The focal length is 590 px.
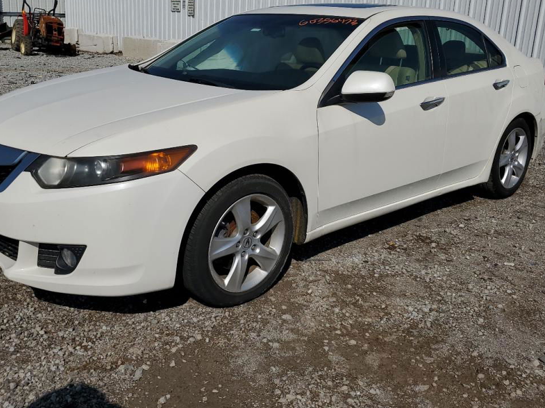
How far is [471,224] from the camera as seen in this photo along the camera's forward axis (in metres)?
4.87

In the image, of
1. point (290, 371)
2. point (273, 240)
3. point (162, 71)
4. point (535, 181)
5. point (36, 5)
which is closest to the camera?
point (290, 371)

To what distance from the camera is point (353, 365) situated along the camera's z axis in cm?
289

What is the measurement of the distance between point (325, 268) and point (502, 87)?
7.21 feet

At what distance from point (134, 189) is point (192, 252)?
467 mm

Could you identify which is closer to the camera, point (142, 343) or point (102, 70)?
point (142, 343)

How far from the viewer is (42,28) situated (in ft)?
60.0

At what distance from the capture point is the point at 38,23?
18.9m

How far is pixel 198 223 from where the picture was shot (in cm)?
294

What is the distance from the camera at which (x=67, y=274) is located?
2803mm

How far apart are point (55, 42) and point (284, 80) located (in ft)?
56.2

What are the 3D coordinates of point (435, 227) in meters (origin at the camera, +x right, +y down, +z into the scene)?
(1.29, 0.18, 4.77)

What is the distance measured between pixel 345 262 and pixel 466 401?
1484 mm

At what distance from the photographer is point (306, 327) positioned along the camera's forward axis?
126 inches

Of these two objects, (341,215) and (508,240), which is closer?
(341,215)

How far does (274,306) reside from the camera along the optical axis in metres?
3.40

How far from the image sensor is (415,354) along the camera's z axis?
9.85 feet

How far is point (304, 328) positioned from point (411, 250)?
142cm

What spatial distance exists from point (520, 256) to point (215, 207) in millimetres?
2453

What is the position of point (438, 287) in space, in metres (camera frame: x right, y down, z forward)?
(1.03, 0.52, 3.73)

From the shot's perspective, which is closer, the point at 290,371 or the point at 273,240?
the point at 290,371

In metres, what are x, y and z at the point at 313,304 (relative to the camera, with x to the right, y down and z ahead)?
(0.24, 0.58, 3.45)

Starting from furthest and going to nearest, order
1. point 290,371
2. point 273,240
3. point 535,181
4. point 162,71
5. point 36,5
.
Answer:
point 36,5 → point 535,181 → point 162,71 → point 273,240 → point 290,371
